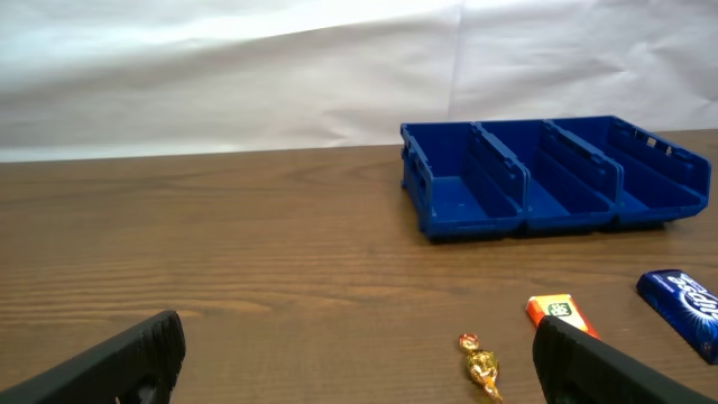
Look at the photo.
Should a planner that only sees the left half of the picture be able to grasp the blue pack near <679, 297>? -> no
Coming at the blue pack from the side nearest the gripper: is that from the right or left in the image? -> left
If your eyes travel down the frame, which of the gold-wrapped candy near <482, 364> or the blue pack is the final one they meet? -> the gold-wrapped candy
